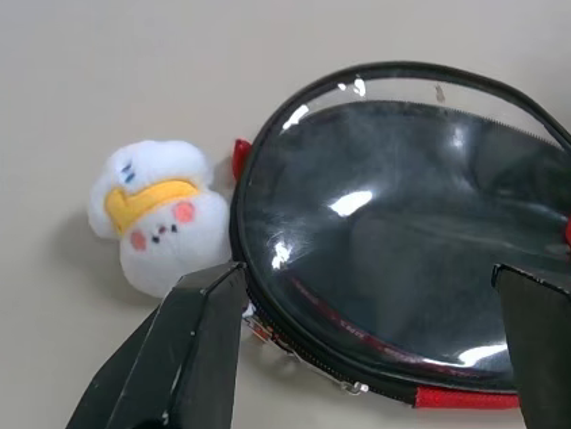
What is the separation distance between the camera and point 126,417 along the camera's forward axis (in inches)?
2.40

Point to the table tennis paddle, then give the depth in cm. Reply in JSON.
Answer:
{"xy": [416, 248], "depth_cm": 22.4}

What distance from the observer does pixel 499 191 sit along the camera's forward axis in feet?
0.80

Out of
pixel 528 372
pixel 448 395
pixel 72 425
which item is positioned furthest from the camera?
pixel 448 395

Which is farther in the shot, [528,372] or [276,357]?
[276,357]

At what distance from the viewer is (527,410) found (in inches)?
3.36

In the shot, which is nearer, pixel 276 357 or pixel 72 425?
pixel 72 425

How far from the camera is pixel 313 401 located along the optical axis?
0.20 metres

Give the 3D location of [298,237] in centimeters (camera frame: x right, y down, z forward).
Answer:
(0.6, 1.0, 22.4)

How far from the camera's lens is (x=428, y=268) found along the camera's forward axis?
0.22m

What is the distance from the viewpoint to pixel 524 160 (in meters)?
0.25

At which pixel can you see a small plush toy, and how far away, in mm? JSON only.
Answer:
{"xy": [161, 213], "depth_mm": 197}

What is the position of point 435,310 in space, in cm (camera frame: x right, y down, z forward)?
(5.9, 3.8, 20.5)

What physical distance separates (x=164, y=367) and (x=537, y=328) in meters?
0.06

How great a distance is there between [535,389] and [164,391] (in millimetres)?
58

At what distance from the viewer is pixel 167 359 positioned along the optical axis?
0.07 meters

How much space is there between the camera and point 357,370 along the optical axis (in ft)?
0.62

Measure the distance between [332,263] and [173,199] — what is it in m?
0.07

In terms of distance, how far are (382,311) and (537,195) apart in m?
0.10
